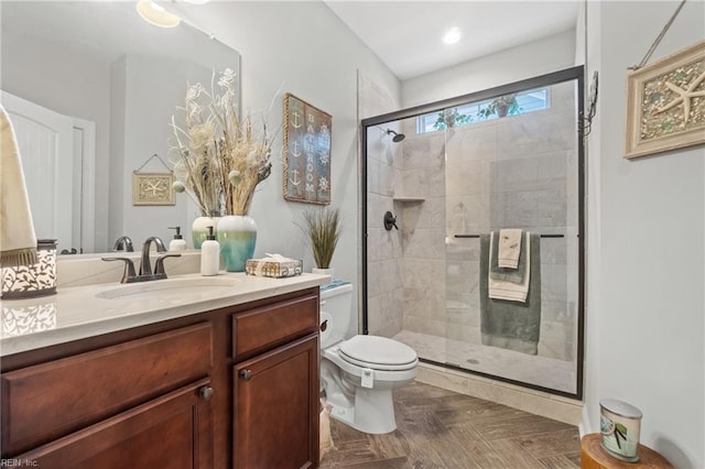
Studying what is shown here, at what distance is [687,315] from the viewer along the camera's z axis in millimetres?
971

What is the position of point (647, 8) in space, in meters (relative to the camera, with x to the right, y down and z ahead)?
(1.04, -0.80, 1.10)

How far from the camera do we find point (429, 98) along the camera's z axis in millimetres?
3094

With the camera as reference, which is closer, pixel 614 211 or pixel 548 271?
pixel 614 211

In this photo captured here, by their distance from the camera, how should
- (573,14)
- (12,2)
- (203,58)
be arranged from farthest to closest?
(573,14), (203,58), (12,2)

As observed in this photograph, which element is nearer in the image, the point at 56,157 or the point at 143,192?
the point at 56,157

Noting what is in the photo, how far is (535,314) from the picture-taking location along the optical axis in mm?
2059

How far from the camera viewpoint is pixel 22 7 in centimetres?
99

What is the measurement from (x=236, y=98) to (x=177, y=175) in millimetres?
522

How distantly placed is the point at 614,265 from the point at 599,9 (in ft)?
3.61

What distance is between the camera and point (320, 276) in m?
1.27

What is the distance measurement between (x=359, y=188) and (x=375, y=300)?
97cm

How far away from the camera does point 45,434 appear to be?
55 centimetres

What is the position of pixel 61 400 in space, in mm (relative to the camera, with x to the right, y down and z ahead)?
(-535, 305, 573)

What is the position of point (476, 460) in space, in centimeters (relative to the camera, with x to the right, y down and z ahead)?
(58, 107, 147)

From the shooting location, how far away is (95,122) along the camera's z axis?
1.14 m

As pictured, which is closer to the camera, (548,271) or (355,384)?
(355,384)

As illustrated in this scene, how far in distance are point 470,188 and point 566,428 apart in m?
1.75

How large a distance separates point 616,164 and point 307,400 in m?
1.48

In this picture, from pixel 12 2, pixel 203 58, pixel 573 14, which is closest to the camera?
pixel 12 2

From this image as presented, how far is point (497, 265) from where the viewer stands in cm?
221

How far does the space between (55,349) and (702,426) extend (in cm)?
164

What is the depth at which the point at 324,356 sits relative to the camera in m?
1.76
